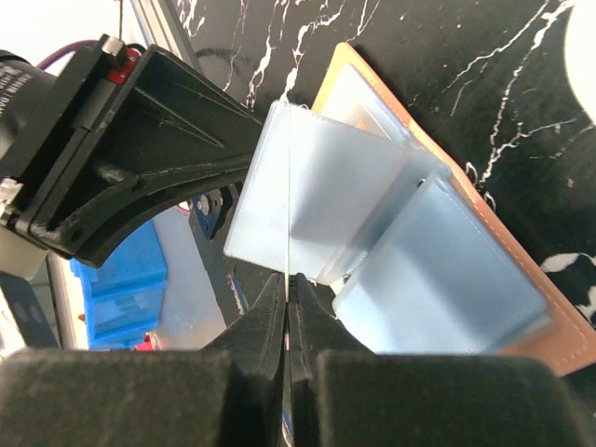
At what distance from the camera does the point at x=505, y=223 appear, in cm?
14 cm
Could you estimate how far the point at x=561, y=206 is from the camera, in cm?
12 cm
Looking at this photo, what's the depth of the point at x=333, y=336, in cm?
9 cm
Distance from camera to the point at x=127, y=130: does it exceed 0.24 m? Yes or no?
no
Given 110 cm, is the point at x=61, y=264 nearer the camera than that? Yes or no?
no
